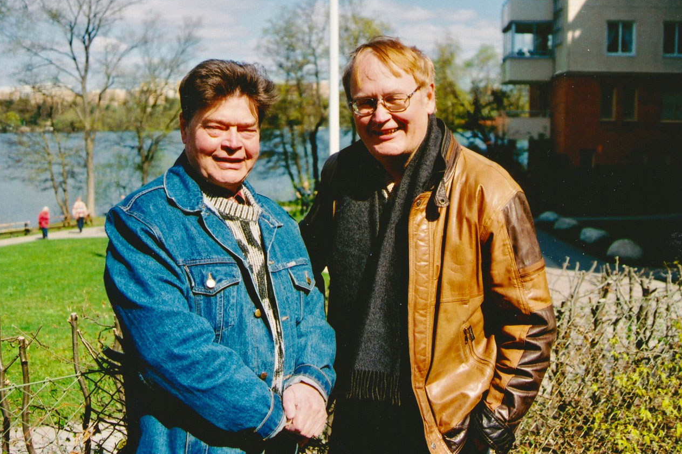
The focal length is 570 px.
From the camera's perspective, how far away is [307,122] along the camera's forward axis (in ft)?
98.2

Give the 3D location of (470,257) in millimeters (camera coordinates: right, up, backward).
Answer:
(452, -106, -1982)

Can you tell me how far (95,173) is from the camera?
34.0 metres

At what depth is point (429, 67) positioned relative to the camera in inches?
85.0

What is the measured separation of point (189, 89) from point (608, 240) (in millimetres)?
16327

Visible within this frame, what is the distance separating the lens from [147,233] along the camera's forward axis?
1.70 metres

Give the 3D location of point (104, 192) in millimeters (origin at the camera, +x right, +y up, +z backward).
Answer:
(-14303, 2077, -34499)

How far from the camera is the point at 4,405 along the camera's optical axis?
2577 millimetres

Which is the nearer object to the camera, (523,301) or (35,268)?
(523,301)

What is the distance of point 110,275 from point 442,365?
3.69ft

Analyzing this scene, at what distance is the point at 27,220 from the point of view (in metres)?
26.3

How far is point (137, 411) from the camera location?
180 centimetres

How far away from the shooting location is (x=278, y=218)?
84.6 inches

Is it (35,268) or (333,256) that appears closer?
(333,256)

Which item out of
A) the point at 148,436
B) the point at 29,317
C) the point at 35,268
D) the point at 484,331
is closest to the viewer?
the point at 148,436

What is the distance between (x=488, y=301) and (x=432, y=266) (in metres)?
0.25

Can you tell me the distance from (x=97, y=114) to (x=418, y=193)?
33335mm

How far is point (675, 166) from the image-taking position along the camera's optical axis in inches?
921

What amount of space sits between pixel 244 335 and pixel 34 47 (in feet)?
99.1

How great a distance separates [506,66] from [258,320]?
26612 mm

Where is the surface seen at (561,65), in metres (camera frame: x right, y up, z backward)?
(9.51, 6.96, -24.51)

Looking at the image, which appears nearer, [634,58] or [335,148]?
[335,148]

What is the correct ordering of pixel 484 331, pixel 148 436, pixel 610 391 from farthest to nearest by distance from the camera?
1. pixel 610 391
2. pixel 484 331
3. pixel 148 436
